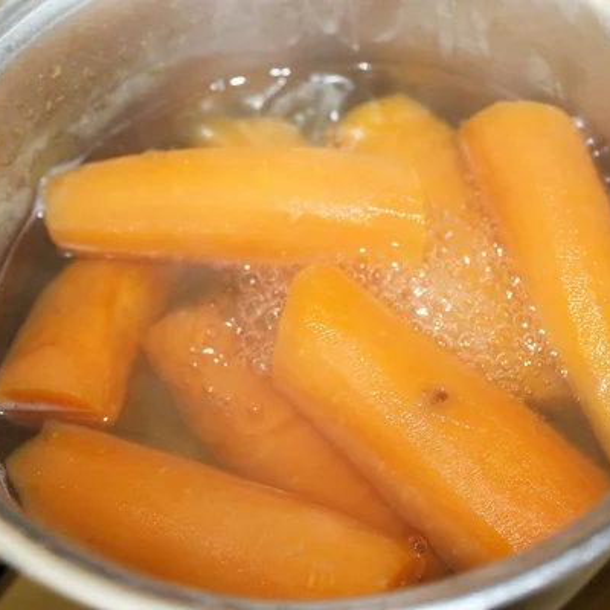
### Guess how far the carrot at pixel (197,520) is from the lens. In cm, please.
33.5 centimeters.

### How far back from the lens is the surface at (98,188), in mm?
387 millimeters.

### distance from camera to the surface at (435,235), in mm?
386 millimeters.

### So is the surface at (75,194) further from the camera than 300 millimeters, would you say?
Yes.

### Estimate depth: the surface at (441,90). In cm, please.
44.1 centimeters.

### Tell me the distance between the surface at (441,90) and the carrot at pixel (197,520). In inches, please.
6.6 inches.

